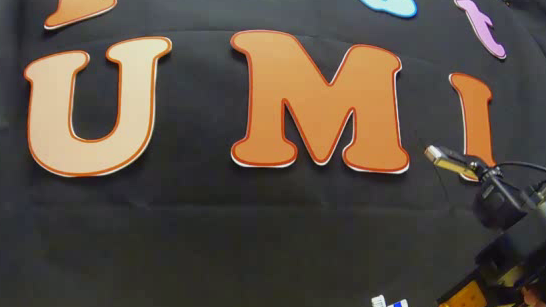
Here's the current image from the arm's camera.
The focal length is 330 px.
(1) Estimate depth: the spot at (x=339, y=105).
Solution: ~0.681 m
(2) depth check: the spot at (x=405, y=82) vs the spot at (x=78, y=53), which is farther
Solution: the spot at (x=405, y=82)
(3) Please give distance of the spot at (x=423, y=184) from the spot at (x=38, y=247).
Solution: ~0.873 m
(4) How far do you reckon the spot at (x=339, y=105) is from the spot at (x=78, y=53)?
Solution: ~0.576 m
(5) Compute the norm of the vector from the spot at (x=457, y=124) to the spot at (x=358, y=24).
Solution: ~0.381 m
(6) What distance separates the spot at (x=457, y=124) from the camera?
Solution: ~0.762 m
(7) Looking at this photo, what's the depth of the spot at (x=423, y=184)?
Solution: ~0.703 m
